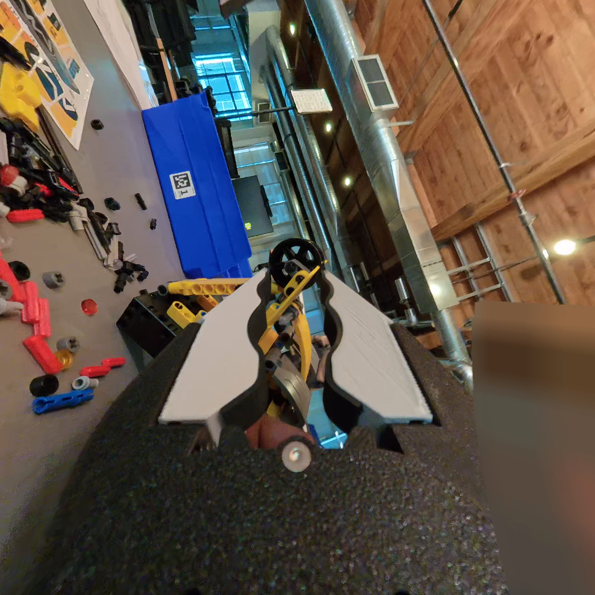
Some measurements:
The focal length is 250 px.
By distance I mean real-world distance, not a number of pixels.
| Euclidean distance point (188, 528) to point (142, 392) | 1.5 inches |
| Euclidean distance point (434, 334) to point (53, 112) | 138.5 inches |
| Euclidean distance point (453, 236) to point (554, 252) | 41.2 inches |
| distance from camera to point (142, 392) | 2.7 inches |
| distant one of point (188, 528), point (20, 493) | point (20, 493) |
